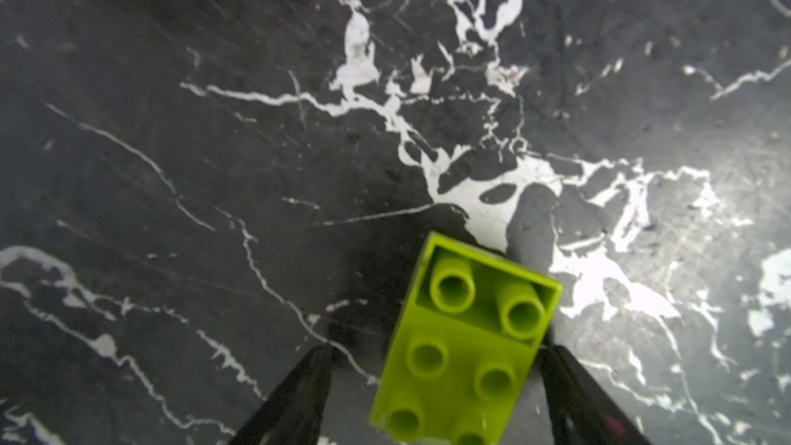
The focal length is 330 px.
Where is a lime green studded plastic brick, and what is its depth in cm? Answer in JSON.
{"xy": [498, 321], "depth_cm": 7.8}
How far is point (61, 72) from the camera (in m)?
0.09
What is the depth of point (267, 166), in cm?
9.1
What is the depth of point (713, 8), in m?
0.08
